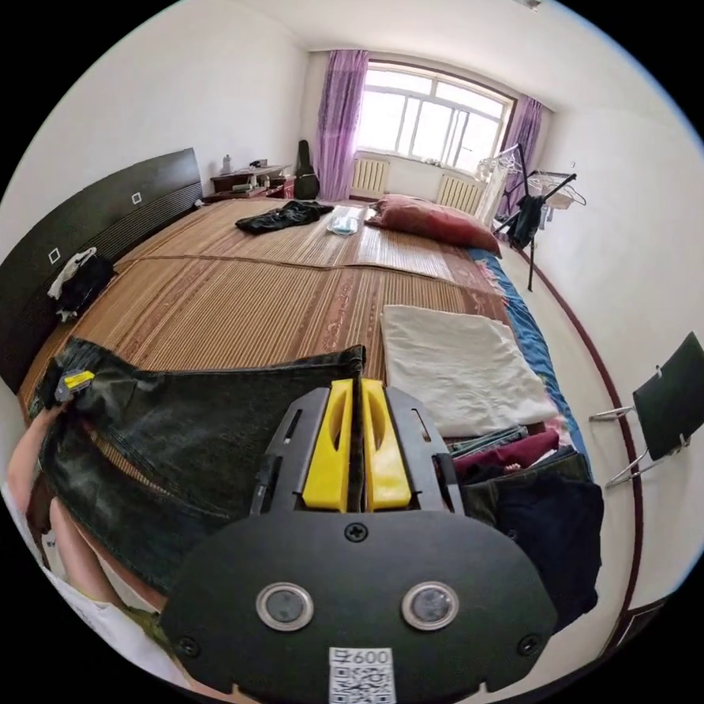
**Depth to the point at [284, 175], please. (in centimeters)**
221.3cm

**Depth to the point at [307, 278], please. (in centimeters)**
75.6cm

**Depth to the point at [277, 219], please. (in centimeters)**
109.2cm

**Depth to the point at [280, 310], please. (in centimeters)**
64.2cm

**Depth to the point at [303, 445], please. (in centimeters)**
7.4cm

**Depth to the point at [528, 350], please. (in centimeters)**
58.1cm

